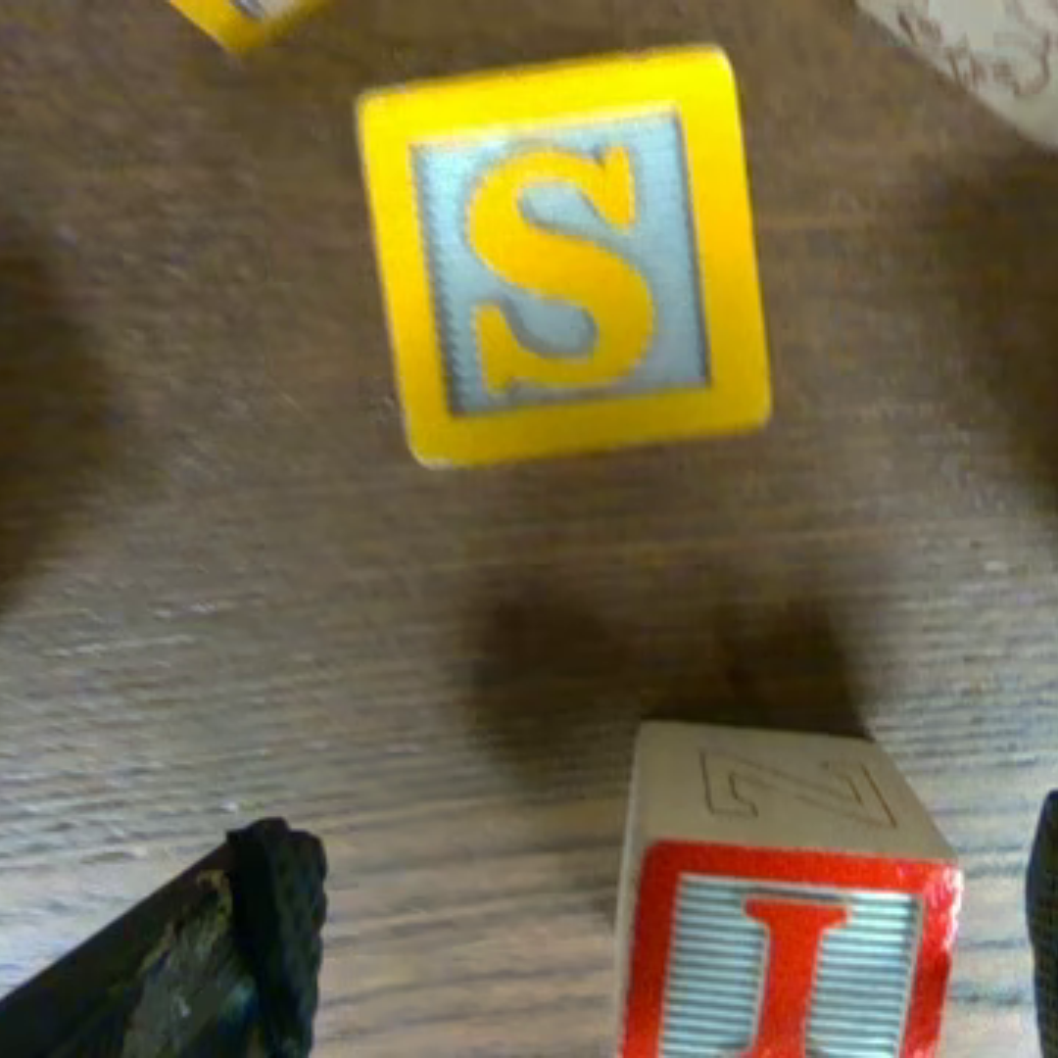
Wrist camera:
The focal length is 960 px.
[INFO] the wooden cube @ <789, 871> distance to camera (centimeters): 8.7
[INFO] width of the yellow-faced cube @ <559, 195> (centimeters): 3.1
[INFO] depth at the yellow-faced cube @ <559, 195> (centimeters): 7.8
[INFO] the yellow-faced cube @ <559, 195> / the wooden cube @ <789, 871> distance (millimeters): 62
